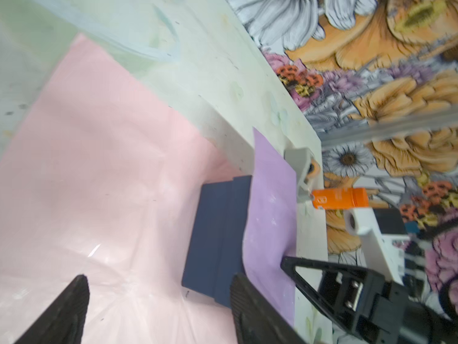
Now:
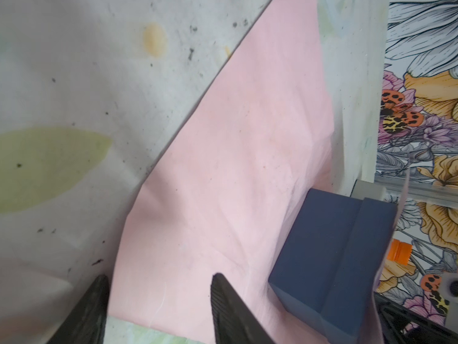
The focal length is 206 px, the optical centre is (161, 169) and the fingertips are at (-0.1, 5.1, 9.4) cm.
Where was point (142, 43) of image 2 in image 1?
out of view
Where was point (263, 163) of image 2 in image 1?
[104, 192]
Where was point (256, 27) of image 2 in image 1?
[38, 103]
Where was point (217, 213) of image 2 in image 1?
[56, 253]
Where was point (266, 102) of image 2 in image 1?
[82, 147]
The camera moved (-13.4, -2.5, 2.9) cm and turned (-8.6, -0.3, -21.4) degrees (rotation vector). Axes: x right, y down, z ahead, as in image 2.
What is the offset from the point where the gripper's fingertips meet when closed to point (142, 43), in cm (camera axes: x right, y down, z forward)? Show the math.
Match in image 1: out of view, so can't triangulate
Estimated depth ≈ 8.8 cm
Right of the camera ≈ -0.8 cm
Down from the camera ≈ -5.0 cm
Offset = (right, down, depth) − fingertips = (-0.8, -5.0, 8.8) − (-0.1, 5.1, 9.4) = (-0.7, -10.1, -0.6) cm
If I closed now, would that point be between the fingertips? no
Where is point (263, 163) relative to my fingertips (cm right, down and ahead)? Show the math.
Match in image 1: (104, 192)
Lens distortion: small
Corrected for the turn = (104, 192) rotated by (8.6, 0.3, 21.4) degrees = (106, 139)
Shift in x = 106 − 263 = -157 px
Pixels from centre = 106 − 161 = -55 px
Depth = (focal length × move right − pixels from centre × move ahead) / shift = (206 × (-13.4) − (-55) × 2.9) / (-157) = (-2760.4 − (-159.5)) / (-157) = -2600.9 / (-157) = 16.6 cm
Right of the camera = (x − centre x) × depth / focal length = (263 − 161) × 16.6 / 206 = 8.2 cm
Down from the camera = (y − centre y) × depth / focal length = (163 − 169) × 16.6 / 206 = -0.5 cm
Offset = (right, down, depth) − fingertips = (8.2, -0.5, 16.6) − (-0.1, 5.1, 9.4) = (8.3, -5.6, 7.2) cm
If I closed now, would that point be between the fingertips? no
